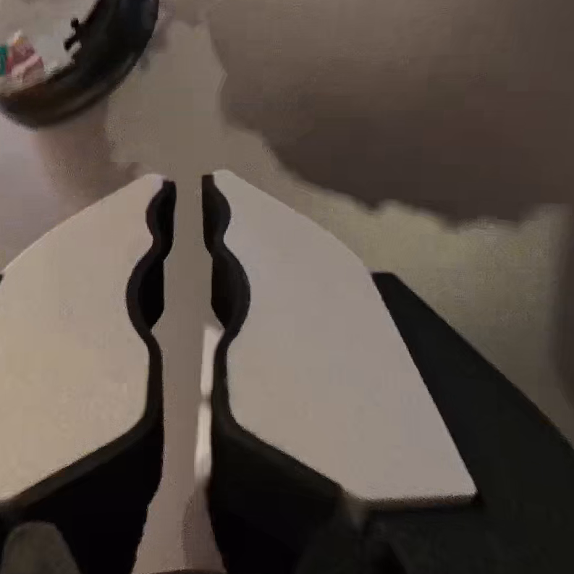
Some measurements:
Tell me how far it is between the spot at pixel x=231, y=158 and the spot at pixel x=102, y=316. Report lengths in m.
0.118 m.

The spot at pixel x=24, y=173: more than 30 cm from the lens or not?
No.

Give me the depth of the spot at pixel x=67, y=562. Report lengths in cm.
5.7 cm.

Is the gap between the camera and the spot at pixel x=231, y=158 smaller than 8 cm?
No.

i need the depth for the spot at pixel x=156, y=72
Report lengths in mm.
214 mm.

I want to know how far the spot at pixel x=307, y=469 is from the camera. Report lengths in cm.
6.9 cm.

